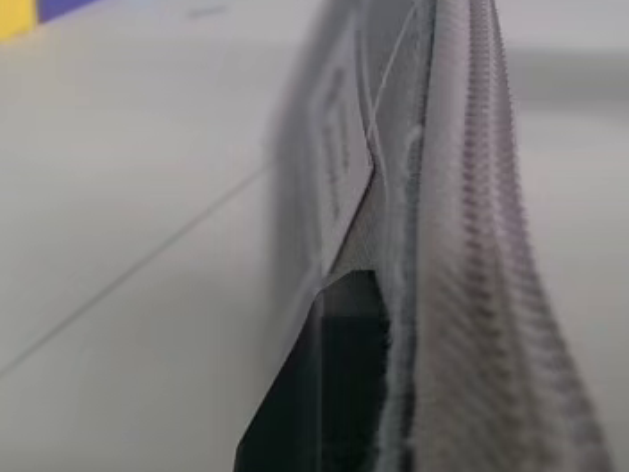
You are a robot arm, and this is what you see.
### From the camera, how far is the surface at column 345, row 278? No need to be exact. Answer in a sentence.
The range from the camera to the surface at column 345, row 278 is 7 centimeters.

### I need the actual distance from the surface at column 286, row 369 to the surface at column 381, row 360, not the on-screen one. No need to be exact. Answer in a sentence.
A straight line from the surface at column 286, row 369 to the surface at column 381, row 360 would be 1 centimeter long.

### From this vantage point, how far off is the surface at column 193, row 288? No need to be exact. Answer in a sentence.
In camera coordinates, the surface at column 193, row 288 has a depth of 26 centimeters.

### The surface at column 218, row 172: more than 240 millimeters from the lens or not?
yes

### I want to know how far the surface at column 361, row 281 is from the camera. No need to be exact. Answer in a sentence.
The estimated depth of the surface at column 361, row 281 from the camera is 7 centimeters.

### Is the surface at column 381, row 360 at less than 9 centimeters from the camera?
yes

